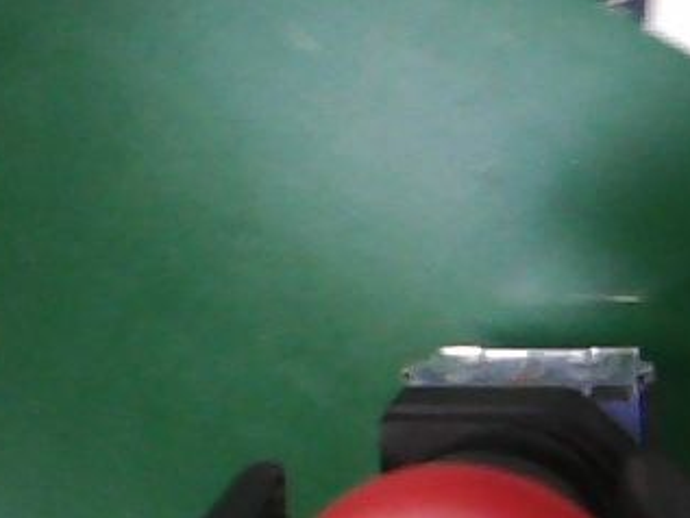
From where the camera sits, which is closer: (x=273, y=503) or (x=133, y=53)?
(x=273, y=503)

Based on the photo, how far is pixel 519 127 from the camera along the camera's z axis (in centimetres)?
19.2

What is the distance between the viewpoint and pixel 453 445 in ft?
0.38

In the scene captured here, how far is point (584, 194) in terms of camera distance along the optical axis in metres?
0.19

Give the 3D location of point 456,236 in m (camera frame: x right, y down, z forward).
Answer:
(0.021, -0.004, 0.197)

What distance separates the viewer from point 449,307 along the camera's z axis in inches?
7.82

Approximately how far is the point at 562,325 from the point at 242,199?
0.215 feet

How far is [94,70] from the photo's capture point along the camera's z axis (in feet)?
0.71

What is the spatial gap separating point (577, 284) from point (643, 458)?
8.4 cm

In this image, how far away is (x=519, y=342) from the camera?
19.6cm

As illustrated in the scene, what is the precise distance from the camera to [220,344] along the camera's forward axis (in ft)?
0.69

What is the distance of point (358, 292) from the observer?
0.668 ft

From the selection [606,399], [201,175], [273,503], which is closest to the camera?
[273,503]

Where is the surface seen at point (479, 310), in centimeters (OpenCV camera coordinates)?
(2.5, 1.0, 19.7)

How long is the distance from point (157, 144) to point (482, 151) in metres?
0.06

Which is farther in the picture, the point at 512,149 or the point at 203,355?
the point at 203,355

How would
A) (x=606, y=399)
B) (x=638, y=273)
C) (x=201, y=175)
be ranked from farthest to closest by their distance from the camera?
(x=201, y=175)
(x=638, y=273)
(x=606, y=399)

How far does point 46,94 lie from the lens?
8.61 inches

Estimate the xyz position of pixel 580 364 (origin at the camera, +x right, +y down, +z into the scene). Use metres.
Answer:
(0.034, 0.015, 0.151)

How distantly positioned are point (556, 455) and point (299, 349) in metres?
0.10

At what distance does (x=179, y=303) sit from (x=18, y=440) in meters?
0.04

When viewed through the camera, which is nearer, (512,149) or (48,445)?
(512,149)

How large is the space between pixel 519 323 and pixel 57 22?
0.11 m
